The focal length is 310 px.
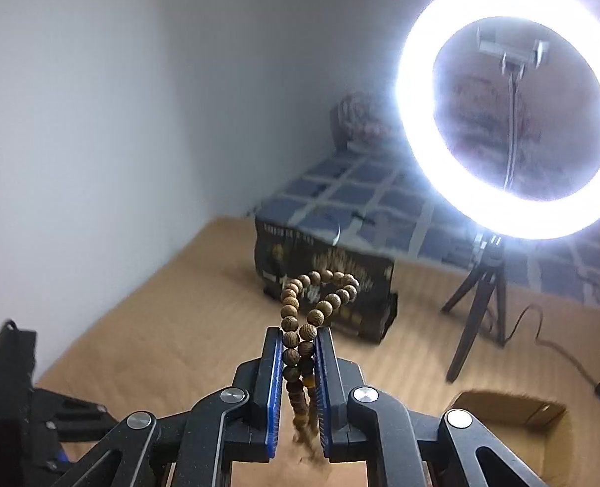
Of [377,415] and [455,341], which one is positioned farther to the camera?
[455,341]

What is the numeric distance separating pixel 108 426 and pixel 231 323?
311mm

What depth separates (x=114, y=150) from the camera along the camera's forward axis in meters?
0.47

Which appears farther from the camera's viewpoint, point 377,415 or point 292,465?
point 292,465

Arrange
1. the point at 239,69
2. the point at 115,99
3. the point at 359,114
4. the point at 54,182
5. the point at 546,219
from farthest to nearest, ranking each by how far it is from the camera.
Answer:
1. the point at 359,114
2. the point at 239,69
3. the point at 115,99
4. the point at 54,182
5. the point at 546,219

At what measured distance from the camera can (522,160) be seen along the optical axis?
23.3 cm

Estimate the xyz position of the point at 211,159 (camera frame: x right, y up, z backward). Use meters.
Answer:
(-0.210, 0.201, -0.684)

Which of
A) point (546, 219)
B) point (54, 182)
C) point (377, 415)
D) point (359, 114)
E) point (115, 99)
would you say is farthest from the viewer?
point (359, 114)

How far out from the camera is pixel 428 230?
675 mm

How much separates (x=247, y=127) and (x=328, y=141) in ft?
1.50

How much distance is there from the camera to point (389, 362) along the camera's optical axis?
39.2 cm

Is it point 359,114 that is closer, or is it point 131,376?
point 131,376

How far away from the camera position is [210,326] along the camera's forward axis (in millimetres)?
474

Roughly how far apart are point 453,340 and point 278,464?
0.31 meters

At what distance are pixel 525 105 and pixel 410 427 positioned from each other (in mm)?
291

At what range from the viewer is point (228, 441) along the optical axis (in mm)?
62

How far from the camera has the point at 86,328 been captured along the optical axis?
48.4cm

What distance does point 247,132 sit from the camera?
2.497 feet

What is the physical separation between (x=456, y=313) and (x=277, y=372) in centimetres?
45.6

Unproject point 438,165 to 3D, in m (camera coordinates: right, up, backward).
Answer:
(0.149, 0.085, -0.298)

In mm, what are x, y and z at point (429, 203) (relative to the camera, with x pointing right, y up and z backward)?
(352, 112, -778)

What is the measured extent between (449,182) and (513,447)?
33.2 cm

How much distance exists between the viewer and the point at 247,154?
2.569ft
